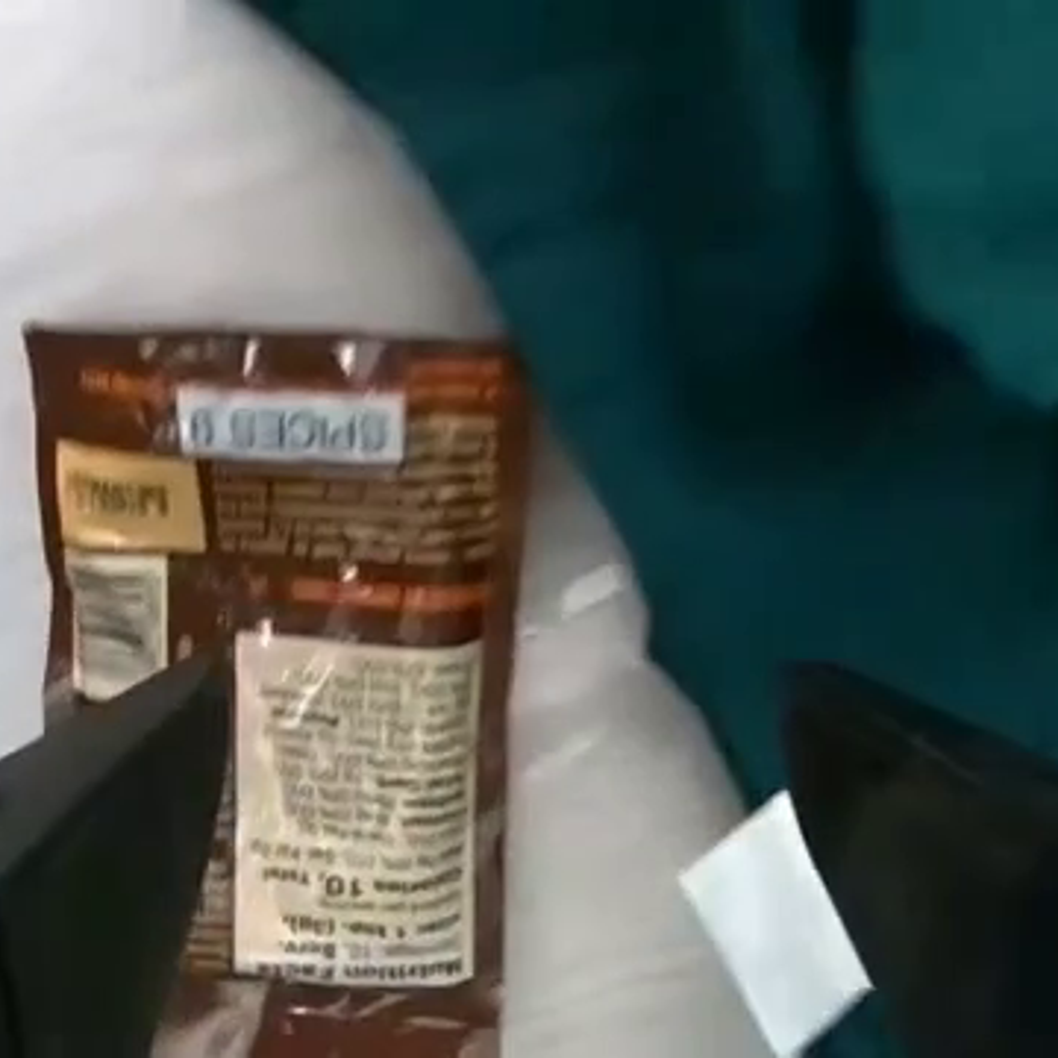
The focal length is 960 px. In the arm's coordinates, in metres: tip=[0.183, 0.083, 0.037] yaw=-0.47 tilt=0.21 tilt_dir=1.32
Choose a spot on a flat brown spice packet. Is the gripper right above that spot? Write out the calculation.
Flat brown spice packet: pixel (280, 677)
Going straight down, the gripper lands at: (503, 617)
Error right in the picture ≈ -0.035 m
Error up in the picture ≈ -0.010 m
Picture right, in the arm's axes = (cos(yaw), sin(yaw)) = (cos(-0.47), sin(-0.47)) = (0.892, -0.453)
Picture up, in the arm's axes = (-sin(yaw), cos(yaw)) = (0.453, 0.892)
Move = error right · picture right + error up · picture up = -0.035 · (0.892, -0.453) + (-0.010) · (0.453, 0.892) = (-0.036, 0.007) m
New position = tip + move = (0.183, 0.083) + (-0.036, 0.007) = (0.147, 0.090) m
Length of the move = √((-0.036)² + 0.007²) = 0.037 m
Lined up (within 0.02 m)? 0.037 ≥ 0.02, so no
